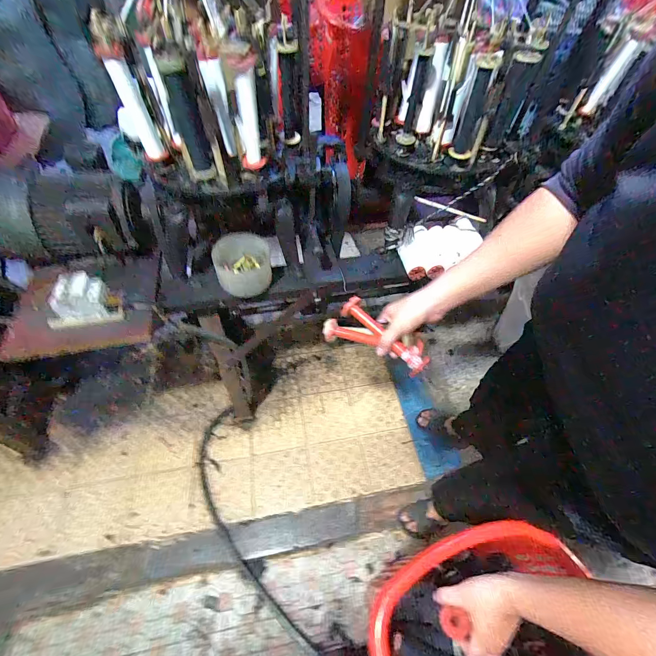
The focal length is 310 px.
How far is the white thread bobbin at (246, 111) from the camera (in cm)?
51.4
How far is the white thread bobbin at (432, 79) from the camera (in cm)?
60.2
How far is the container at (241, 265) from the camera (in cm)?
67.9
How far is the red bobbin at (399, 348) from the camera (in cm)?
49.9
